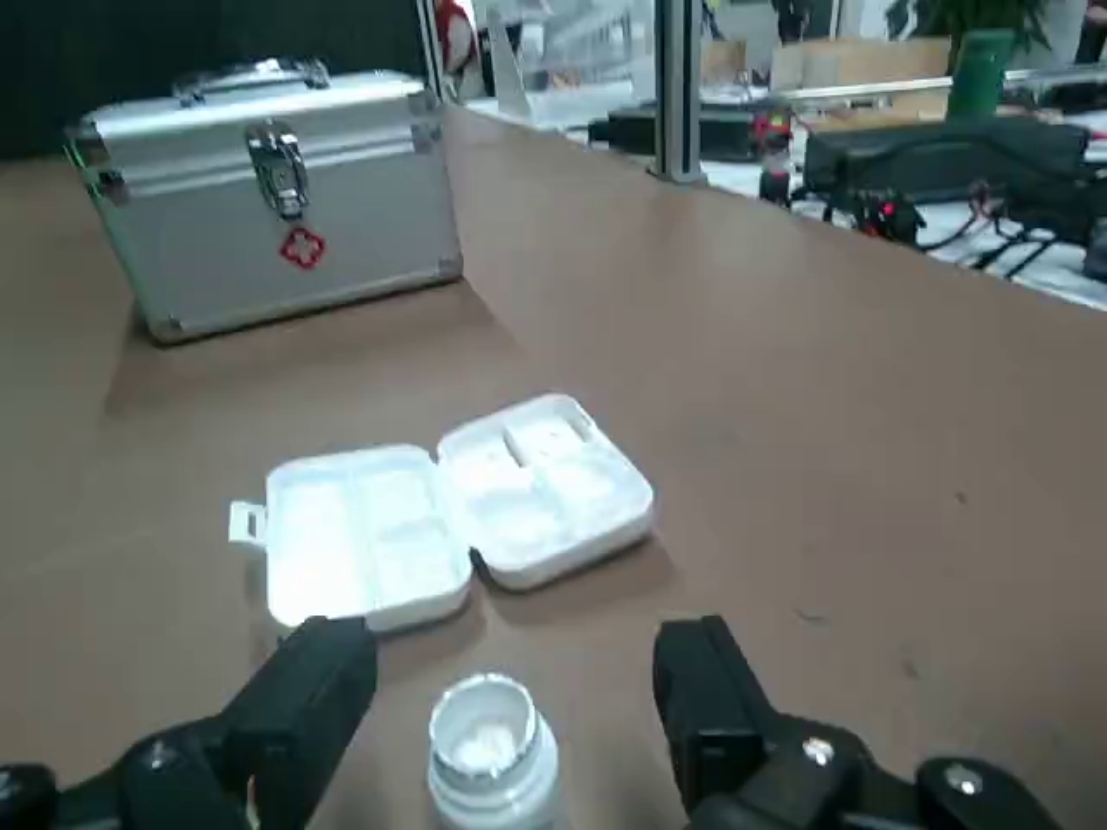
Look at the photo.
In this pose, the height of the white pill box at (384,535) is 2.9 centimetres.
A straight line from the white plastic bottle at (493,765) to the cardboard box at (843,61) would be 135.9 centimetres long.
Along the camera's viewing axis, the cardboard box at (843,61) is 118.2 centimetres out.
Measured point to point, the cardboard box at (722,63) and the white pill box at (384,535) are 160.8 centimetres apart.
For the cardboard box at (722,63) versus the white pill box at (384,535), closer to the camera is the white pill box.
